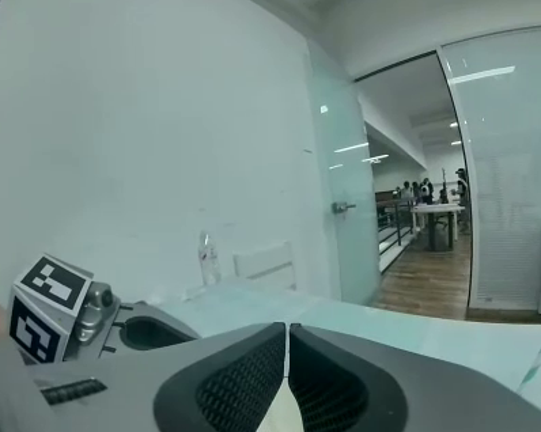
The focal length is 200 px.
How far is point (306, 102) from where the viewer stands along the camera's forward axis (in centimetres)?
128.0

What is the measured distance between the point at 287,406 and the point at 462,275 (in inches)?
102.85

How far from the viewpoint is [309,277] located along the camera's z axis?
1169mm

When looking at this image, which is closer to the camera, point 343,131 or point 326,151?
point 326,151

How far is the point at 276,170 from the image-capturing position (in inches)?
41.82

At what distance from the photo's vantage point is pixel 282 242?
105.0cm

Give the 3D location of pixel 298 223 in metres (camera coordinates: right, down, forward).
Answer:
(0.156, 0.042, 1.140)

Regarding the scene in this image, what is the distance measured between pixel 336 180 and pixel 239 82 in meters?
0.822

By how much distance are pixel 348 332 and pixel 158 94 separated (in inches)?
38.41

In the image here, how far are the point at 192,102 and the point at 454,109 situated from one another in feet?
6.022

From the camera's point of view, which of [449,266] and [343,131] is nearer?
[343,131]

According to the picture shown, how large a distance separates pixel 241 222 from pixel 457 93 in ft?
6.177

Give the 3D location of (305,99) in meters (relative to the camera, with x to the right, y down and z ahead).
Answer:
(0.225, -0.794, 1.277)

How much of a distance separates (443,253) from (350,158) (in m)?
2.435

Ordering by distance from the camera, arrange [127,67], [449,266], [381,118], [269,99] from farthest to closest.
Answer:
[381,118] > [449,266] > [269,99] > [127,67]

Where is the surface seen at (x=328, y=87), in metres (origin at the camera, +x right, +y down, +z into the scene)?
(0.421, -0.975, 1.366)

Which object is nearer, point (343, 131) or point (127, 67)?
point (127, 67)

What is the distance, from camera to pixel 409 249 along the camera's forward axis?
3.009 m

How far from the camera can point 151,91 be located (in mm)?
668

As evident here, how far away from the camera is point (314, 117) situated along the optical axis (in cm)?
132.4

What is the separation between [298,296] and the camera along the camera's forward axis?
0.568 m

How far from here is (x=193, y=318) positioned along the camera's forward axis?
0.516 meters

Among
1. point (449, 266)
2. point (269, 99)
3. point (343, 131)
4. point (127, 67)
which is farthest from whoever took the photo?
point (449, 266)
